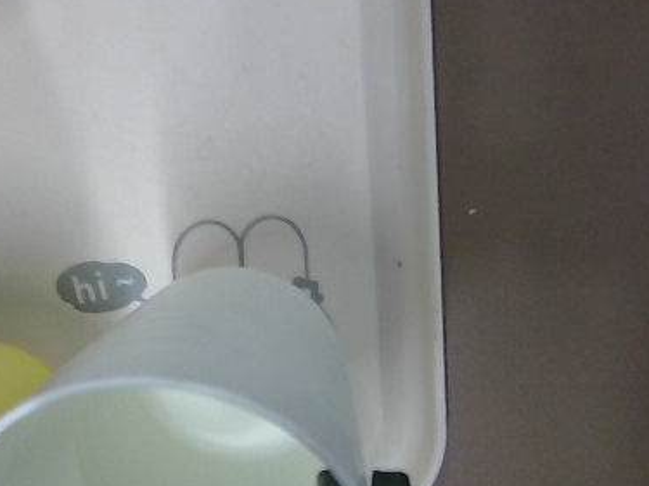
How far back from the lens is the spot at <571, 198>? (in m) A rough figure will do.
0.24

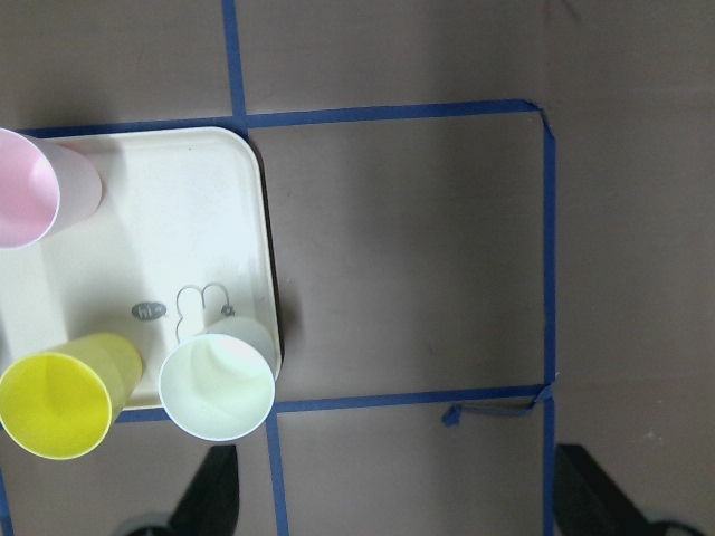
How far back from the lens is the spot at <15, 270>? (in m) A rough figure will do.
0.41

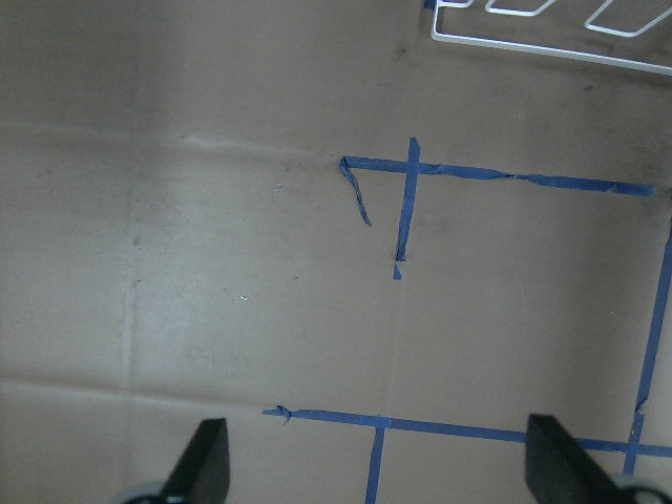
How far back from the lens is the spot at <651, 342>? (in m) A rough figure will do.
0.45

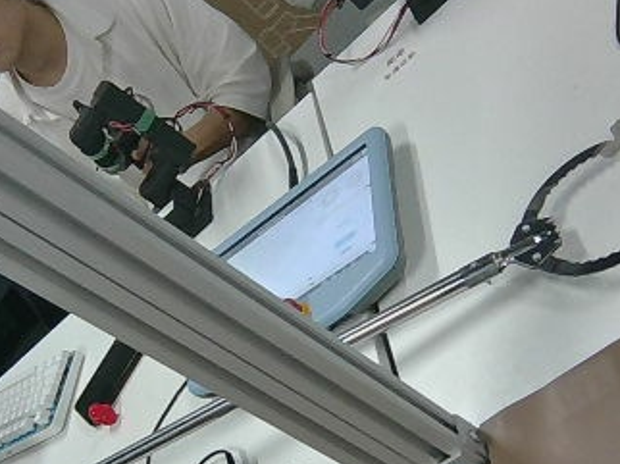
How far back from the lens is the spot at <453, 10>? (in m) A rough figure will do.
1.04

